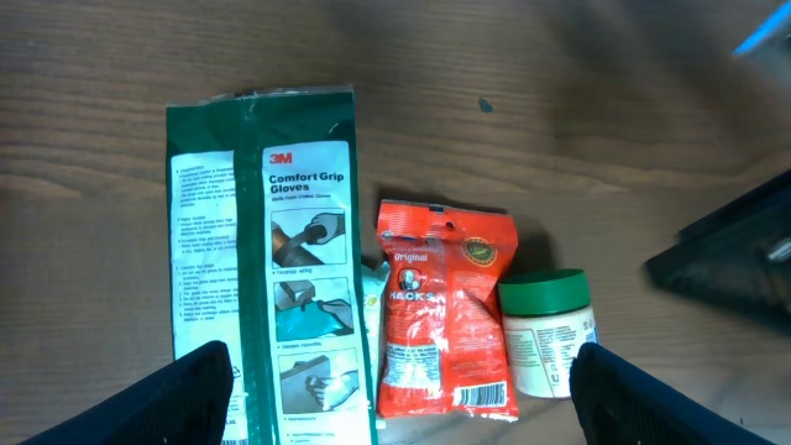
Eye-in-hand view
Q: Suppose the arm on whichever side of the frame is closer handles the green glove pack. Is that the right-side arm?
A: no
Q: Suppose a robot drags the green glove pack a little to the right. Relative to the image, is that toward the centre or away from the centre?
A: toward the centre
